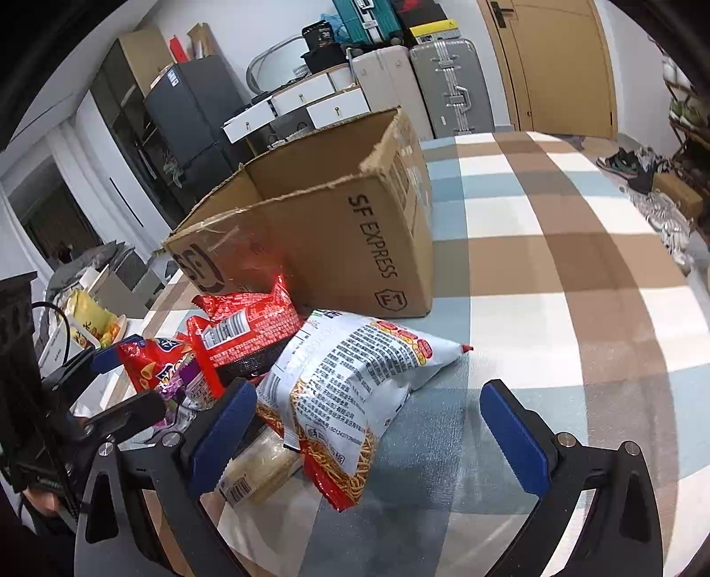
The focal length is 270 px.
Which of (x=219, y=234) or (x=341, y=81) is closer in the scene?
(x=219, y=234)

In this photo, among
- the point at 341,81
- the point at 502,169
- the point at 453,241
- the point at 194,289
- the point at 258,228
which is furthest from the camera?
the point at 341,81

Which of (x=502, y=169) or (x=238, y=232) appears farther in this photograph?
(x=502, y=169)

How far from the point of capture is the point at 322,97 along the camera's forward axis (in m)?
1.199

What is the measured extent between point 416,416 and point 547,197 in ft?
0.755

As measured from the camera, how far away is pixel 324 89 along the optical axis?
115.6 cm

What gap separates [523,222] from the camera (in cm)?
19.3

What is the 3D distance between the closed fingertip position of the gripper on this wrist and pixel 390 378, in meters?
0.023

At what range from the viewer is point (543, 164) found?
24.7 centimetres

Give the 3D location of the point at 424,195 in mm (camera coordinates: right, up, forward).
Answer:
(44, 85, 194)

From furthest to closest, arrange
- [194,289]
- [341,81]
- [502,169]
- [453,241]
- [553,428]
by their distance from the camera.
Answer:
[341,81]
[194,289]
[502,169]
[453,241]
[553,428]

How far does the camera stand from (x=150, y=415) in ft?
0.315

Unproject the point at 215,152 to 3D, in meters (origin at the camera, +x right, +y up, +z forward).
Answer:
(-1.125, 1.138, 1.539)

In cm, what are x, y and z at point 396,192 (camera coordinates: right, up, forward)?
(1.2, 4.9, 10.9)

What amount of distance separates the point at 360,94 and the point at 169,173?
1.939m

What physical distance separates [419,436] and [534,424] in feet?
0.203

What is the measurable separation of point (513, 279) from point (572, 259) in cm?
5.2

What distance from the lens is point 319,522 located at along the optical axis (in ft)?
0.331

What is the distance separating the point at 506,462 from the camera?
0.313 ft

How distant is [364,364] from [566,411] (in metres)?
0.100

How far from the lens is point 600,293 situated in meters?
0.127

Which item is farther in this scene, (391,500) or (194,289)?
(194,289)

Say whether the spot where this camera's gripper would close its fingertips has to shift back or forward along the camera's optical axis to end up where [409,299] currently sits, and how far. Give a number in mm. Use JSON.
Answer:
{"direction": "forward", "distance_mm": 24}

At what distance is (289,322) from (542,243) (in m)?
0.184

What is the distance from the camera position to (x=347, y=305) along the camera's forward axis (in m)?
0.170

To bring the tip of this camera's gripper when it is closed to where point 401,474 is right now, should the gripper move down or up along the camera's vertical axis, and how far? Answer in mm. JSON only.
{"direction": "down", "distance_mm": 41}

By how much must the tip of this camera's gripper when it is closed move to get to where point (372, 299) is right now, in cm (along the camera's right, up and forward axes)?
(0.2, 4.1, 3.1)
